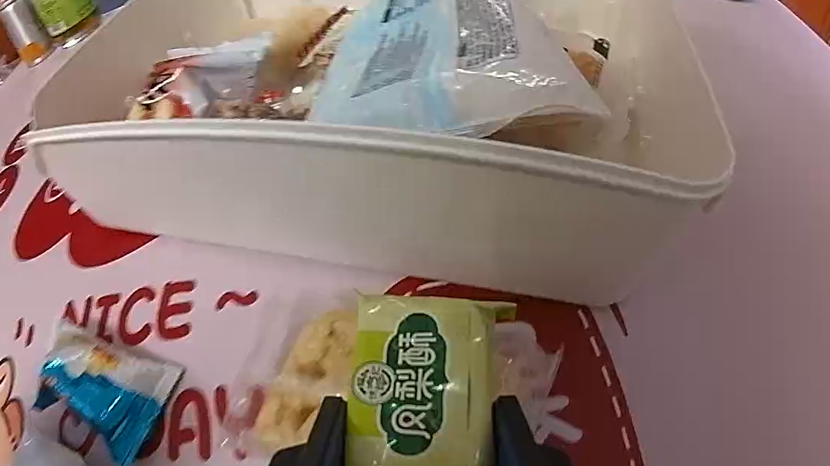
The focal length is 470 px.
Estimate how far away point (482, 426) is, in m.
0.11
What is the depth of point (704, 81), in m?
0.13
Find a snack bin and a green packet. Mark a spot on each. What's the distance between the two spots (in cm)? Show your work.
Snack bin: at (495, 214), depth ≈ 14.2 cm
Green packet: at (419, 438), depth ≈ 10.5 cm
Difference in the image plane ≈ 6.2 cm
Depth difference = 14.2 - 10.5 = 3.7 cm
Distance = √(difference in the image plane² + depth difference²) = √(6.2² + 3.7²) = 7.2 cm
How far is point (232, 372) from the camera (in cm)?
18.4
